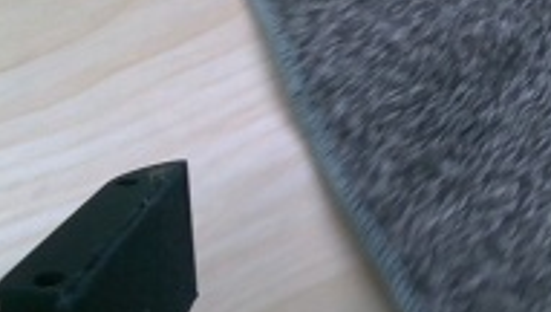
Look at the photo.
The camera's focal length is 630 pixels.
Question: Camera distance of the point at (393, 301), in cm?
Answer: 15.5

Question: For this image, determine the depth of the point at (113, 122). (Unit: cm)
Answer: 17.4

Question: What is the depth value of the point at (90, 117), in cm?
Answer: 17.4

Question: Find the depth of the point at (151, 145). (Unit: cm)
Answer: 17.1

